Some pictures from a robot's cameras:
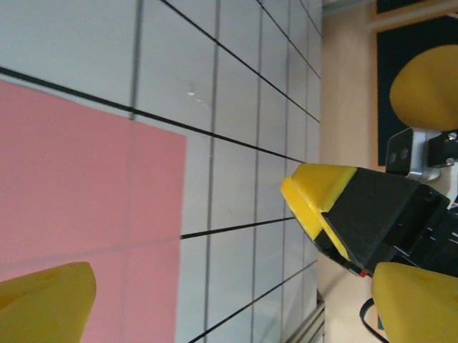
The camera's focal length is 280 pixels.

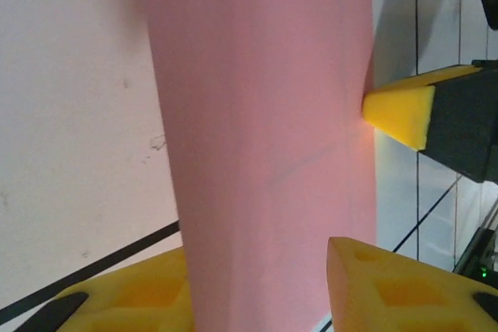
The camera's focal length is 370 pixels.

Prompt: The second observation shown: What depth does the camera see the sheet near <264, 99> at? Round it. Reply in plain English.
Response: Close to 15 cm.

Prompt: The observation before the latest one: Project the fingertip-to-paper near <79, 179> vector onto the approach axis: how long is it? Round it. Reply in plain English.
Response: 9 cm along the approach axis.

